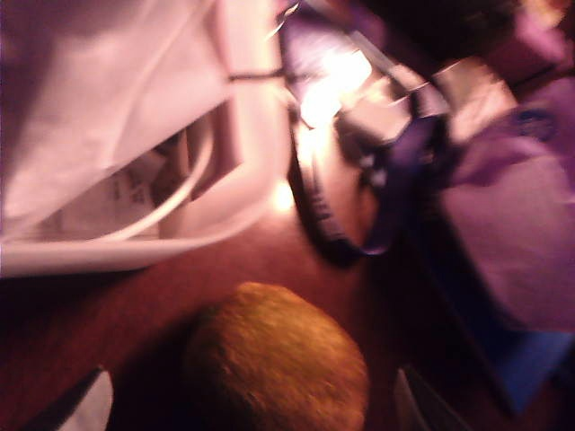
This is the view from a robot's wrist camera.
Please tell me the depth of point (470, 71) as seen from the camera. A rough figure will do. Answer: 12 in
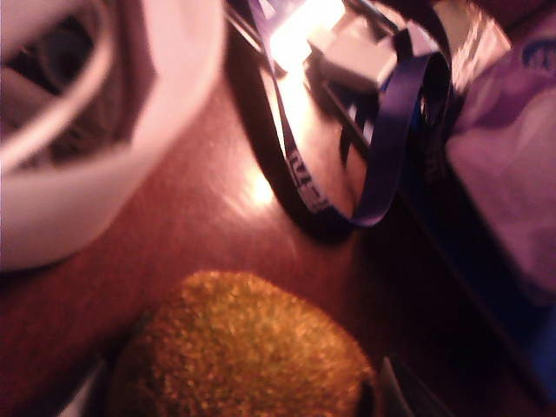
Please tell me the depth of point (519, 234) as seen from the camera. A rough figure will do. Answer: 6 in
